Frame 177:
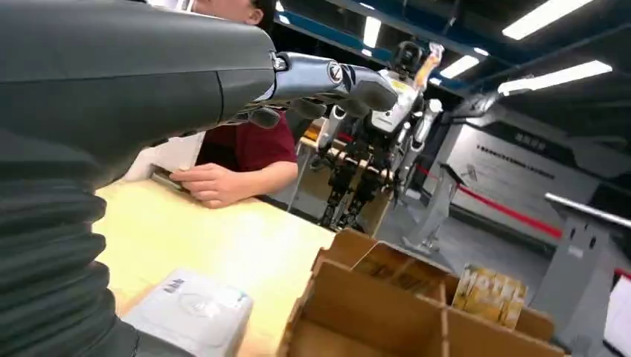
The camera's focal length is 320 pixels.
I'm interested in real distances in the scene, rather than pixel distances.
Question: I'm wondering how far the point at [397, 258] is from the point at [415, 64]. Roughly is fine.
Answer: about 93 inches

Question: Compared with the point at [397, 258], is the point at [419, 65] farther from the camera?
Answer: yes

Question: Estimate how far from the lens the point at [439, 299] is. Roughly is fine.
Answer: about 9 inches

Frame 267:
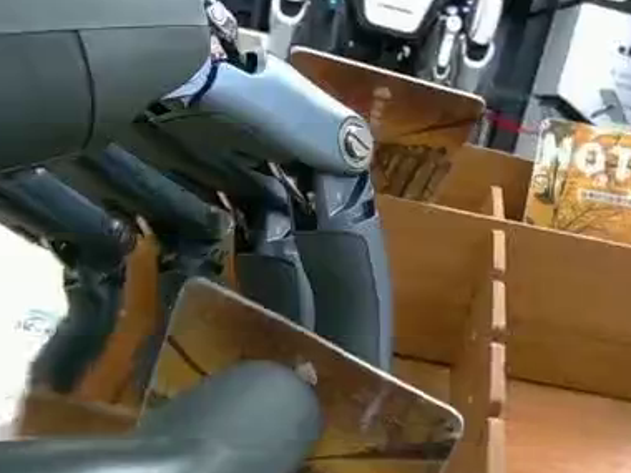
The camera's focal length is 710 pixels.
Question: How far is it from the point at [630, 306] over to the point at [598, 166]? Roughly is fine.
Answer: about 2 inches

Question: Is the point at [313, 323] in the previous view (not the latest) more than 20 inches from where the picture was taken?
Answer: no

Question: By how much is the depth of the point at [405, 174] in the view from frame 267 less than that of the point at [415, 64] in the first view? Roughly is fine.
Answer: 82 inches

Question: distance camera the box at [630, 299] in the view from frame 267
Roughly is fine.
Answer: about 9 inches

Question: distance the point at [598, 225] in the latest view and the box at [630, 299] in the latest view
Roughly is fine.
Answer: about 1 inch

